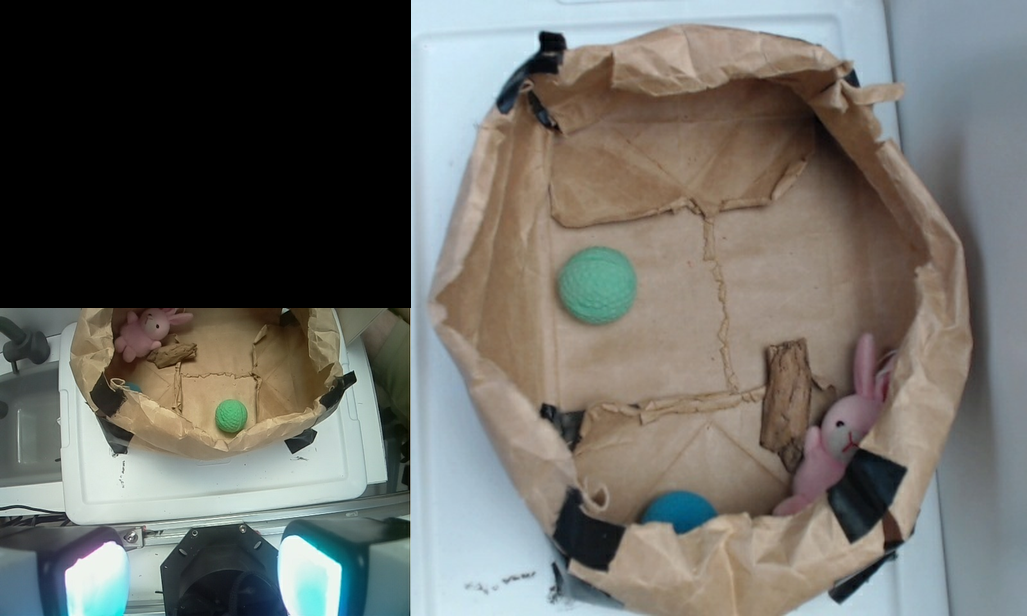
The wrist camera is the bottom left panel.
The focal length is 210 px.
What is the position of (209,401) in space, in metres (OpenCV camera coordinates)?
(0.020, -0.087, 0.291)

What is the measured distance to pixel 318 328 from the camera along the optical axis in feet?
0.622

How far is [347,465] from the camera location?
10.82 inches

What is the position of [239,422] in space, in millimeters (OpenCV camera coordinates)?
(57, -55, 273)

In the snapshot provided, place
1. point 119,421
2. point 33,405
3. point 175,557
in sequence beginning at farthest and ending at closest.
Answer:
point 33,405, point 175,557, point 119,421

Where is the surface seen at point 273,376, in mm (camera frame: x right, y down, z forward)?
(109, -124, 291)

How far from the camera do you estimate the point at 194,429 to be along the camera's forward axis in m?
0.156

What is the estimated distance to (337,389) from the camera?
16.3 centimetres

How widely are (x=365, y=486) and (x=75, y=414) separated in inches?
16.25

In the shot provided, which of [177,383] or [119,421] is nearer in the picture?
[119,421]

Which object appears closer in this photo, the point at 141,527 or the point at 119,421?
the point at 119,421

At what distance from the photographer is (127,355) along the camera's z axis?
0.878 ft

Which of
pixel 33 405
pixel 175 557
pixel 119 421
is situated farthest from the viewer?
pixel 33 405

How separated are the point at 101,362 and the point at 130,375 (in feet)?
0.387

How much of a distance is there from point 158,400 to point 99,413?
0.120 meters

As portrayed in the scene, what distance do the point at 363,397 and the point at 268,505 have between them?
206mm

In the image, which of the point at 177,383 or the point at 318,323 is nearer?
the point at 318,323

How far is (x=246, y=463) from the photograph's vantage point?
0.281m

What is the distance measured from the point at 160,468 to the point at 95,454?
9.4 cm

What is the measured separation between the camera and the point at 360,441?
276 millimetres

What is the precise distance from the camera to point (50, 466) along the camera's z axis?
0.298 meters

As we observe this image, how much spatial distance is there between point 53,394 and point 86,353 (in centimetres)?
15.5

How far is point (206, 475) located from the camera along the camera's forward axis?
0.282 metres
